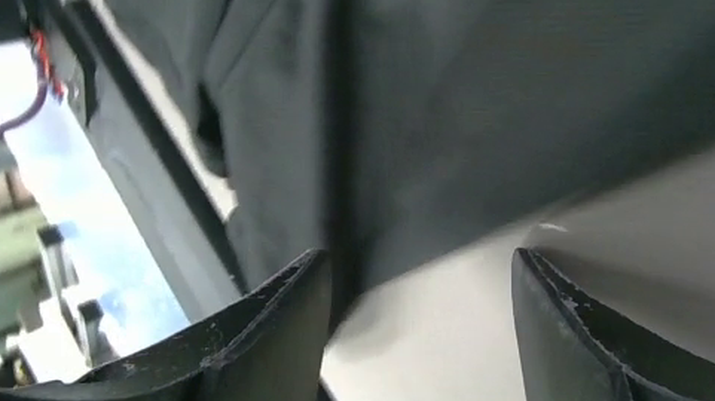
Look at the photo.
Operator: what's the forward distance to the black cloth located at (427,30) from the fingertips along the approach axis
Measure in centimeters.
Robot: 3.5 cm.
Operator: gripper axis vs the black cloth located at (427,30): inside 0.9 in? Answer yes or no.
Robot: No.
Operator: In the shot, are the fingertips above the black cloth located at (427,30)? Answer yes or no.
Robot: No.
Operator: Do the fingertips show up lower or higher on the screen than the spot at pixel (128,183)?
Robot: Lower.
